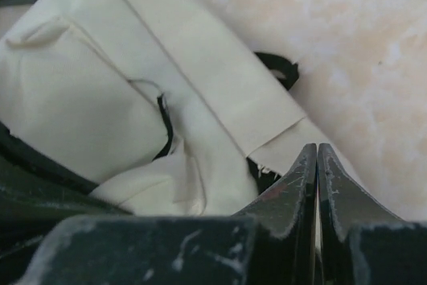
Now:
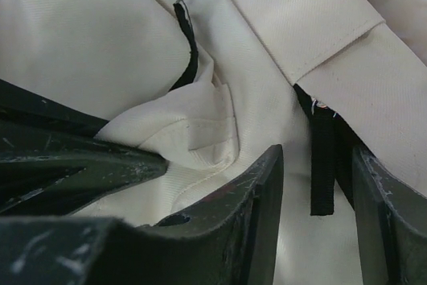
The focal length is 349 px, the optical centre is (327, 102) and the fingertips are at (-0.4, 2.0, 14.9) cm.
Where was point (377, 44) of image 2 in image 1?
[302, 131]
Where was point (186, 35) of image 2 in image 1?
[164, 120]
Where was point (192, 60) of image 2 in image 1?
[169, 138]
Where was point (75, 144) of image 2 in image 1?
[79, 198]
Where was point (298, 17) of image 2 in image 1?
[248, 111]
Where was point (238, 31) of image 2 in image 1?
[205, 119]
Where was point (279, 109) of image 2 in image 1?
[236, 174]
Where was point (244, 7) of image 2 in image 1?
[210, 102]
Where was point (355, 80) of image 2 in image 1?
[287, 154]
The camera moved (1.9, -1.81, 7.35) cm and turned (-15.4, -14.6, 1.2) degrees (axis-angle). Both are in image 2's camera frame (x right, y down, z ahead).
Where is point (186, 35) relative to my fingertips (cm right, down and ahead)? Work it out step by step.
In image 1: (164, 120)
Lens distortion: small
Corrected for the turn = (164, 120) rotated by (15.4, 14.6, -1.2) degrees = (260, 29)
Shift in x = 260 − 186 = 74 px
Pixels from centre = 260 − 327 = -67 px
Depth = (focal length × move right − pixels from centre × move ahead) / shift = (349 × 1.9 − (-67) × 7.35) / 74 = (663.1 − (-492.45)) / 74 = 1155.55 / 74 = 15.6 cm
Right of the camera = (x − centre x) × depth / focal length = (186 − 327) × 15.6 / 349 = -6.3 cm
Down from the camera = (y − centre y) × depth / focal length = (35 − 102) × 15.6 / 349 = -3.0 cm
Offset = (right, down, depth) − fingertips = (-6.3, -3.0, 15.6) − (-0.4, 2.0, 14.9) = (-5.9, -5.0, 0.7) cm
Would the fingertips close on that exact spot? no
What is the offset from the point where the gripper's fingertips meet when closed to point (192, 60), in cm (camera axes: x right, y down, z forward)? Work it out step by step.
In image 1: (169, 138)
Lens distortion: small
Corrected for the turn = (169, 138) rotated by (15.4, 14.6, -1.2) degrees = (266, 46)
Shift in x = 266 − 192 = 74 px
Pixels from centre = 266 − 327 = -61 px
Depth = (focal length × move right − pixels from centre × move ahead) / shift = (349 × 1.9 − (-61) × 7.35) / 74 = (663.1 − (-448.35)) / 74 = 1111.45 / 74 = 15.0 cm
Right of the camera = (x − centre x) × depth / focal length = (192 − 327) × 15.0 / 349 = -5.8 cm
Down from the camera = (y − centre y) × depth / focal length = (60 − 102) × 15.0 / 349 = -1.8 cm
Offset = (right, down, depth) − fingertips = (-5.8, -1.8, 15.0) − (-0.4, 2.0, 14.9) = (-5.4, -3.8, 0.1) cm
Would the fingertips close on that exact spot? no
